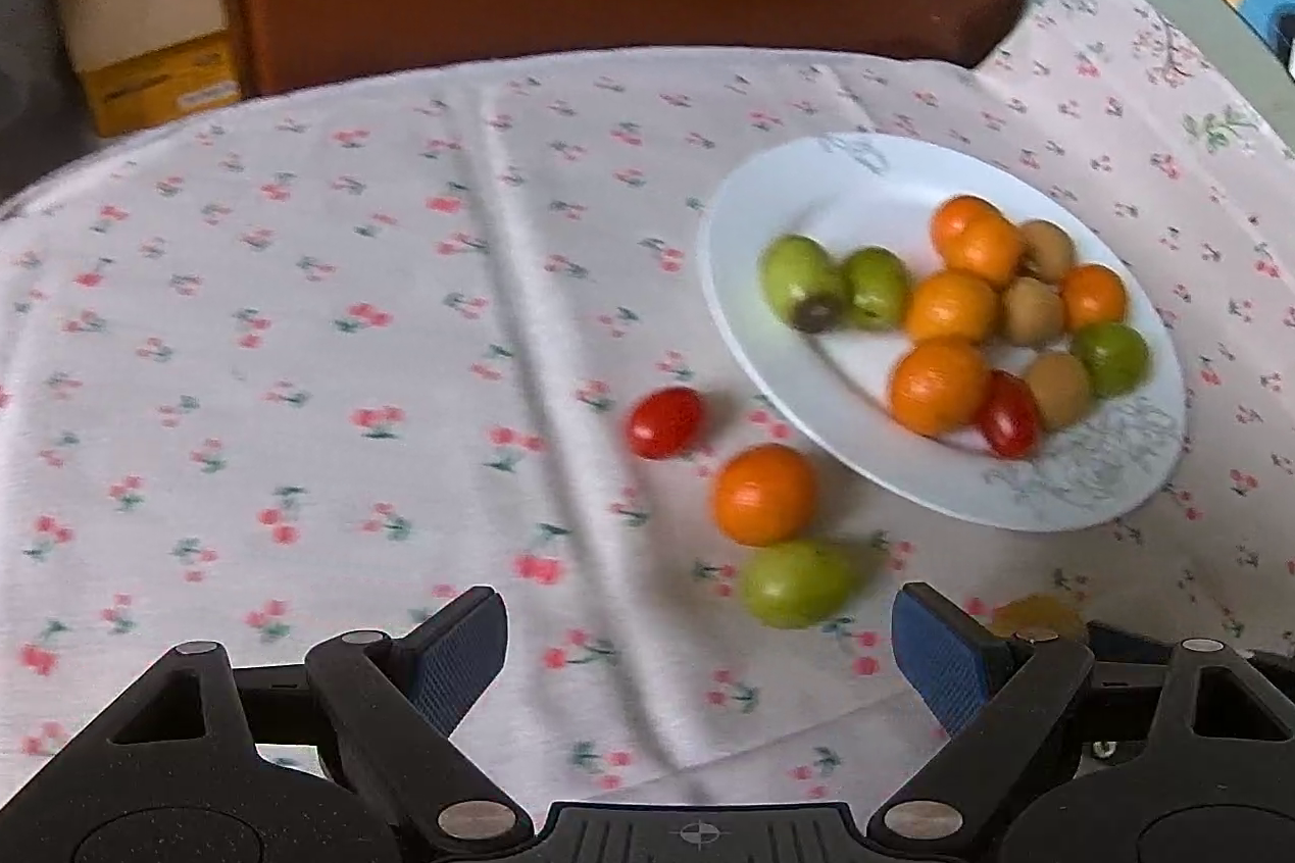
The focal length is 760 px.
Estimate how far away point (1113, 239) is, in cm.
35.4
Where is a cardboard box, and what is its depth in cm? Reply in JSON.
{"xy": [145, 36], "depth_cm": 33.2}
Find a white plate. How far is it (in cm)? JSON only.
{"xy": [803, 189], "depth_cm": 30.4}
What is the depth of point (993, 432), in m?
0.236
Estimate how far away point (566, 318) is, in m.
0.251
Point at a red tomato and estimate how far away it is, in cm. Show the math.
Position in the image: (664, 422)
Edges: (624, 429), (708, 417)
Size in the image = √((708 - 624)² + (429 - 417)²) = 85 px
Real size ≈ 2.5 cm
Distance from the camera = focal length × real size / size in the image = 760 × 2.5 / 85 = 22.4 cm
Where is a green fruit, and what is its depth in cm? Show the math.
Position in the image: (796, 582)
Edges: (792, 540), (812, 626)
Size in the image = √((812 - 792)² + (626 - 540)²) = 88 px
Real size ≈ 2.3 cm
Distance from the camera = focal length × real size / size in the image = 760 × 2.3 / 88 = 19.9 cm
